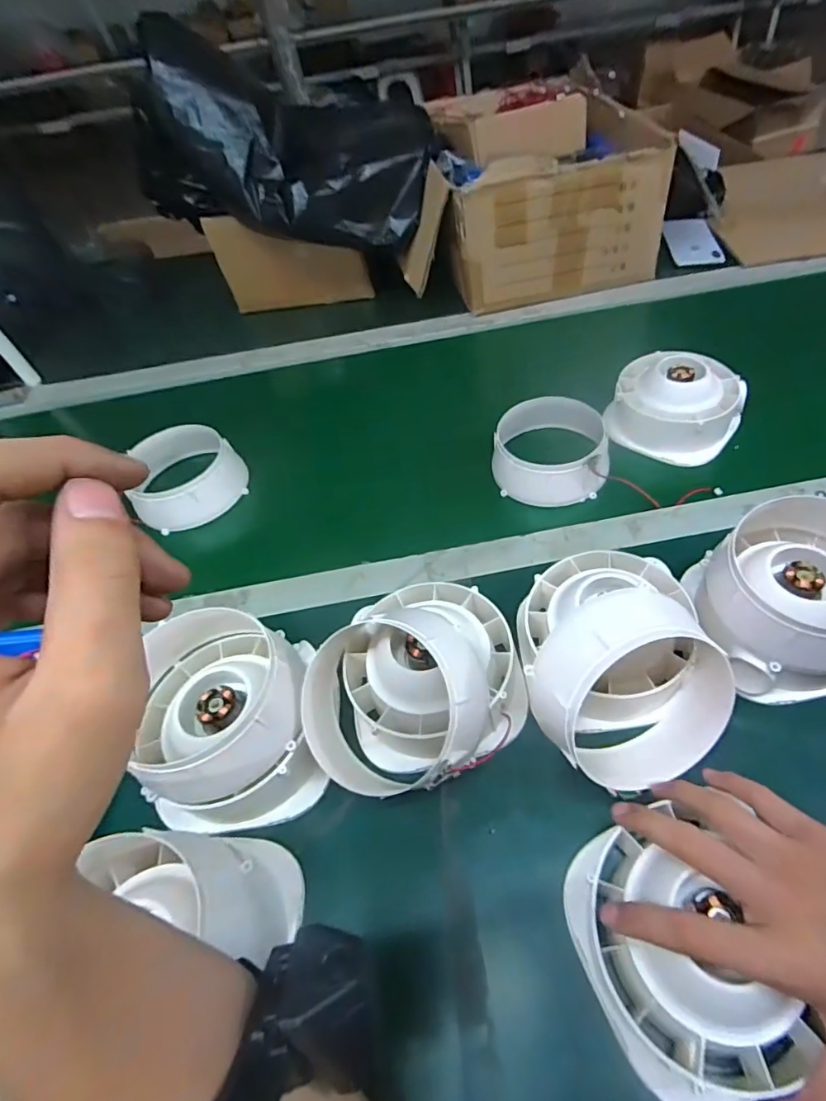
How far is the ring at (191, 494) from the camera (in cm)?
61.3
